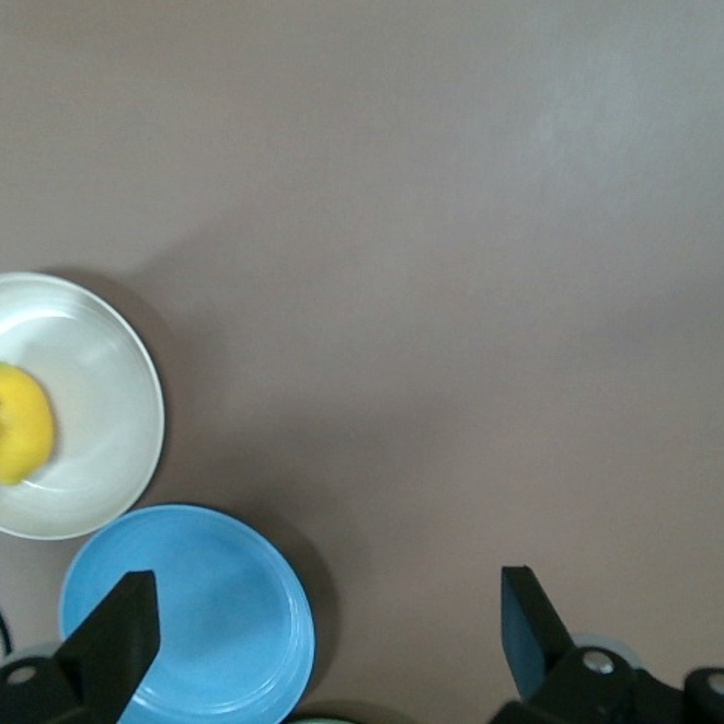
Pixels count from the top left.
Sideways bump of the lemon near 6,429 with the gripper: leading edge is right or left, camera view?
Left.
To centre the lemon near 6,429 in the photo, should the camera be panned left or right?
Left.
